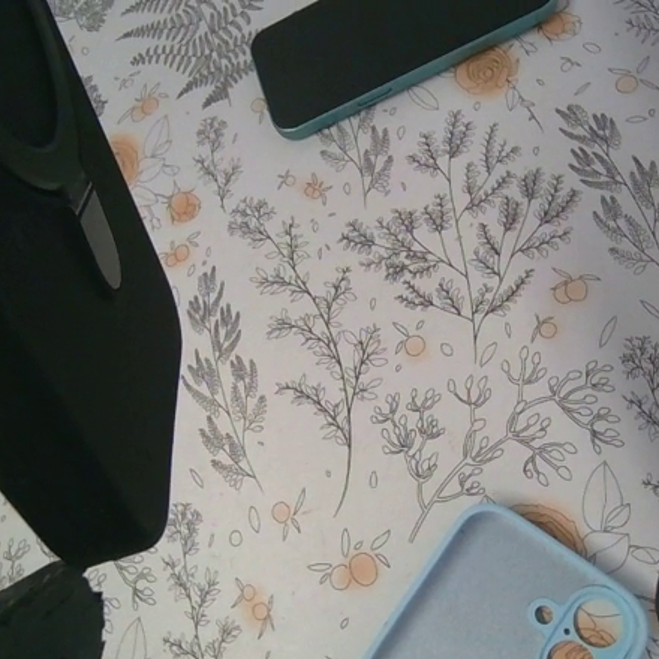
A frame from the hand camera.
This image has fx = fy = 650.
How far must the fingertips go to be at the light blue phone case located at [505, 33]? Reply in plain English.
Straight-line range from the fingertips to the light blue phone case located at [505, 33]: 28 centimeters.
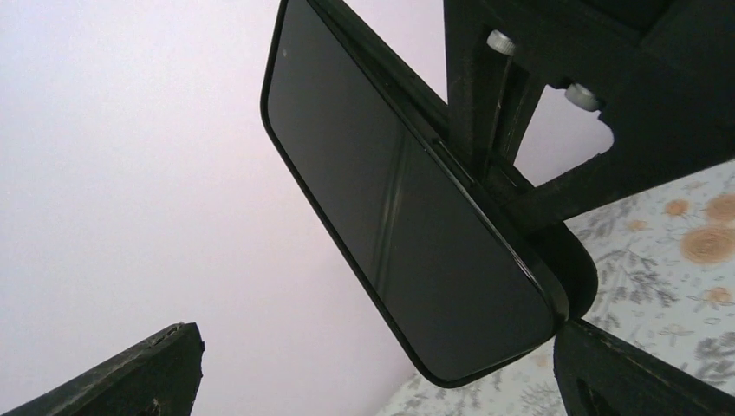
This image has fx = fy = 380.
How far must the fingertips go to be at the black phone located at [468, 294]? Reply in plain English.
Straight-line range from the fingertips to the black phone located at [468, 294]: 3 centimeters.
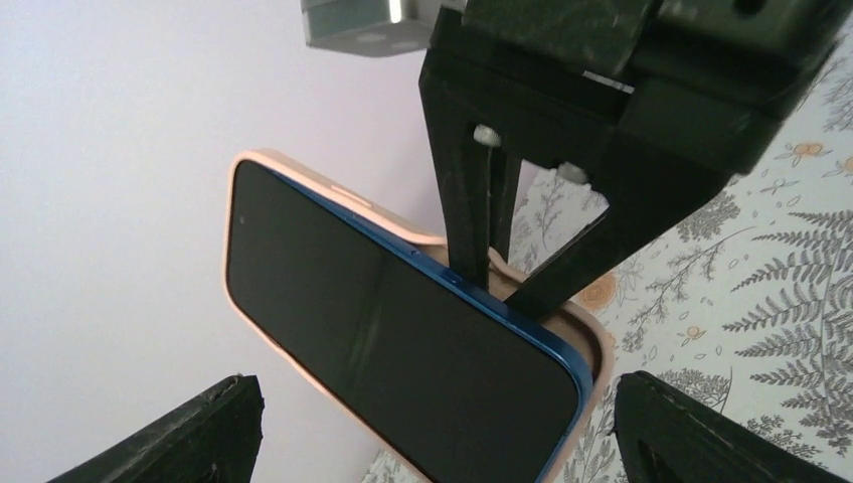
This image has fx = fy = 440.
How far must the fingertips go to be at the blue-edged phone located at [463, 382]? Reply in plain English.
Straight-line range from the fingertips to the blue-edged phone located at [463, 382]: 3 centimeters.
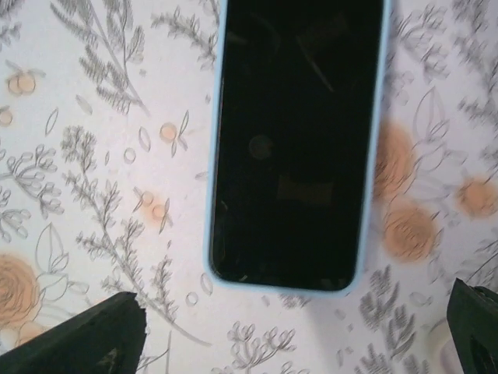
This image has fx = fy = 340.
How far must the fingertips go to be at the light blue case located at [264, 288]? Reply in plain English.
Straight-line range from the fingertips to the light blue case located at [264, 288]: 7 centimeters.
